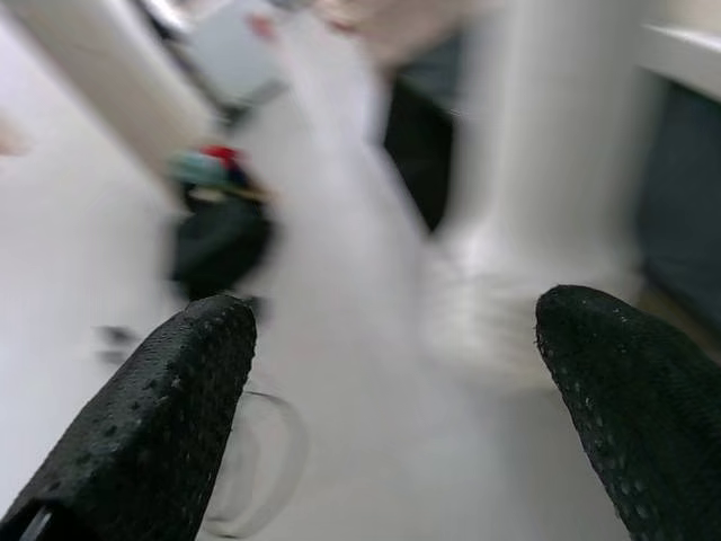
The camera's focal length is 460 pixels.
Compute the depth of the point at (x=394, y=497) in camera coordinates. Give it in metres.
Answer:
0.879 m
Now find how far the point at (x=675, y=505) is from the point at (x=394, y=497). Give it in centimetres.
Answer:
91.9 cm
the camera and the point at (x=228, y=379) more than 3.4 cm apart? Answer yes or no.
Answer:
yes
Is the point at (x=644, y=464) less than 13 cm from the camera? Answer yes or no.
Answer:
yes
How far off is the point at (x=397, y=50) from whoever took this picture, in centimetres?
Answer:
100.7 cm
